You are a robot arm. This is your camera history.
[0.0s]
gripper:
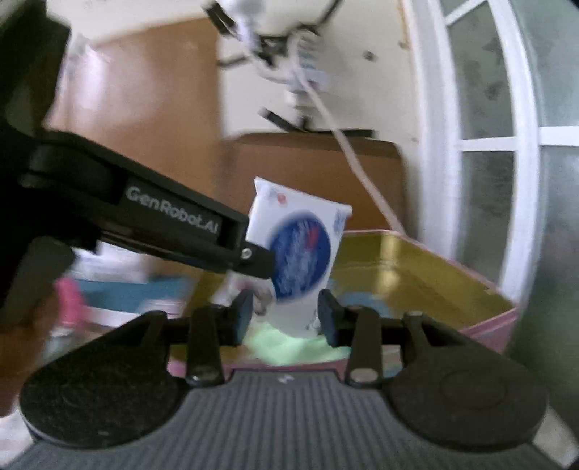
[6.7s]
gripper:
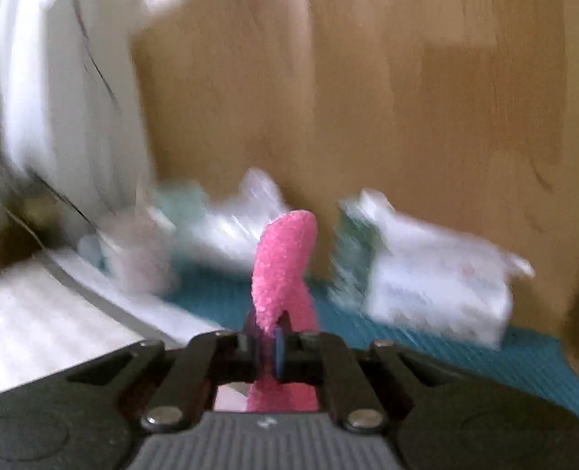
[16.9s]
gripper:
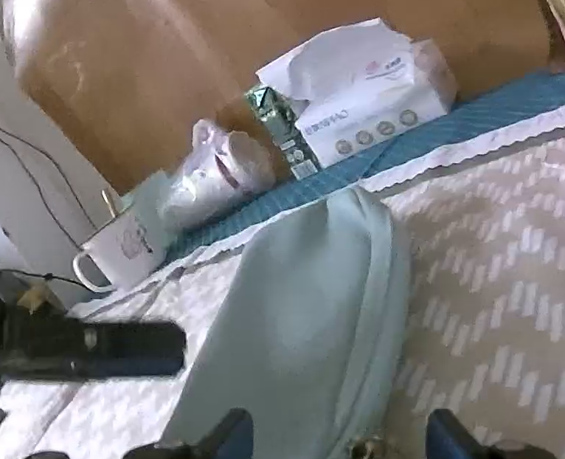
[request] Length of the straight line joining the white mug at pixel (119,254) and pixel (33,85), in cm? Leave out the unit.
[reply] 41.2
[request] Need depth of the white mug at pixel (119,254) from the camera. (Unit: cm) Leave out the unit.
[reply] 63.5
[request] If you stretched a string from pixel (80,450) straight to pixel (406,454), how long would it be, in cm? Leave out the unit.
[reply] 25.3
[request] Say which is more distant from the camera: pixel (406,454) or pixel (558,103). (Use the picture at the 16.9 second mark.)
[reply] pixel (558,103)
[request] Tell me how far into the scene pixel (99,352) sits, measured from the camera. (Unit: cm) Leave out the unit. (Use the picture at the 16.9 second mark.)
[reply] 17.6
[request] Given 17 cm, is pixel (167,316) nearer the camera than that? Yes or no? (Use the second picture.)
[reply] no
